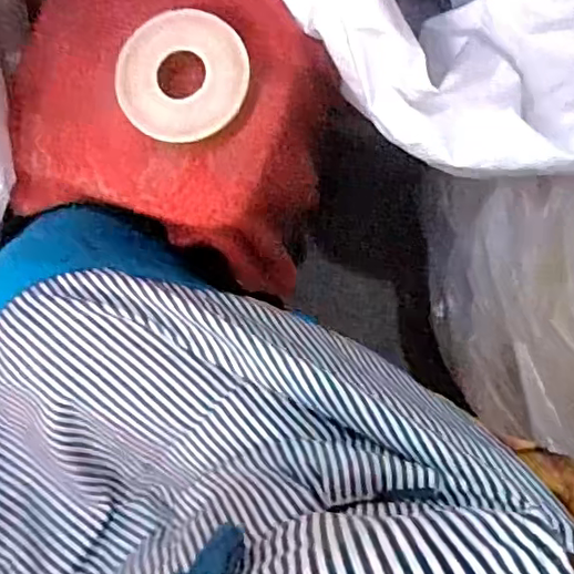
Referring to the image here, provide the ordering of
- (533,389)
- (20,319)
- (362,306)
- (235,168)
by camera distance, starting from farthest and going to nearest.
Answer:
1. (362,306)
2. (533,389)
3. (235,168)
4. (20,319)

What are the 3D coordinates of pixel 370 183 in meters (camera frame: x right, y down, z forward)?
(0.107, -0.133, 0.844)

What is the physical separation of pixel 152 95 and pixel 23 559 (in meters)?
0.324

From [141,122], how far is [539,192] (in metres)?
0.350

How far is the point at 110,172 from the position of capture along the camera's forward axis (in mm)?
519

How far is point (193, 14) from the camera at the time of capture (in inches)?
18.93

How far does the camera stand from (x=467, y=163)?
1.693 ft

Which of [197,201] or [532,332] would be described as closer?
[197,201]

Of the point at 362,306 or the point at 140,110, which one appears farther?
the point at 362,306

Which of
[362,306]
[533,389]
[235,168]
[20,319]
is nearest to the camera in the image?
[20,319]

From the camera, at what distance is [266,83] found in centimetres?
50.5

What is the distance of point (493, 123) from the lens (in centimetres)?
52.3

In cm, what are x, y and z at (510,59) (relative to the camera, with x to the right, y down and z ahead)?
(18.6, -19.0, 54.3)

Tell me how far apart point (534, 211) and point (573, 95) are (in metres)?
0.108

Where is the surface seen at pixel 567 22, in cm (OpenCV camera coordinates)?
(22.4, -21.1, 51.6)

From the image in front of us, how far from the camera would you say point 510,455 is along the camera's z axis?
0.464 m

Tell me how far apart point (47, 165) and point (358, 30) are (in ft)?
0.872

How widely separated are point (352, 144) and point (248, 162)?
13.82 inches

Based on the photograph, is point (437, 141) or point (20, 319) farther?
point (437, 141)

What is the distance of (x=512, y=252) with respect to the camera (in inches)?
24.32

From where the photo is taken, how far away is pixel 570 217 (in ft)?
1.834

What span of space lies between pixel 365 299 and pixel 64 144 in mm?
468

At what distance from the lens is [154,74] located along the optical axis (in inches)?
19.03
